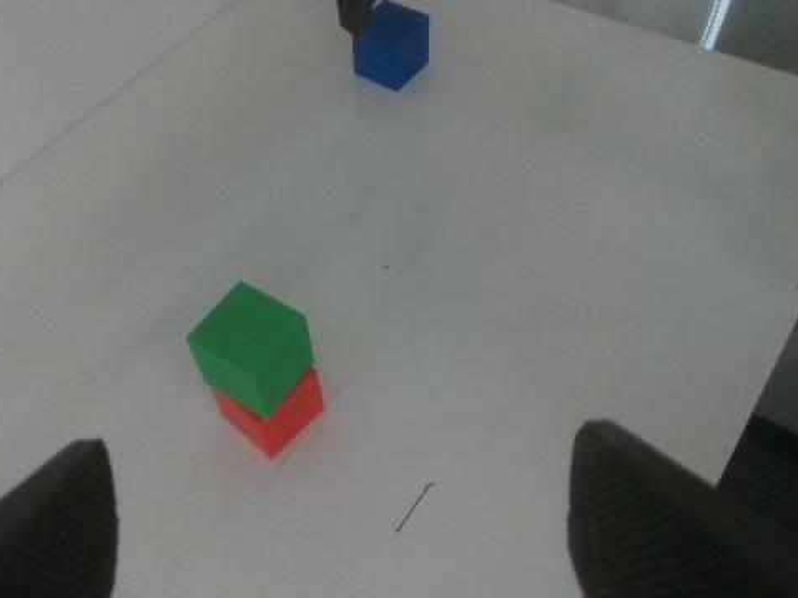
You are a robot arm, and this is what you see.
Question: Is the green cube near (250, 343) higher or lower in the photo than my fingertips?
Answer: Higher.

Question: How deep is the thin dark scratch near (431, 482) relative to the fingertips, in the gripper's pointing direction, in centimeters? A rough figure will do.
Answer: 30 cm.

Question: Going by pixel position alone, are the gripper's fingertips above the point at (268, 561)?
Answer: Yep.

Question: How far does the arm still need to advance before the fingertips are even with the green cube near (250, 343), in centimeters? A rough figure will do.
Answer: 28 cm.

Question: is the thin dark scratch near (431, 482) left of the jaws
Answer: Nope.

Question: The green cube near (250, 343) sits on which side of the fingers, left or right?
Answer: Left.

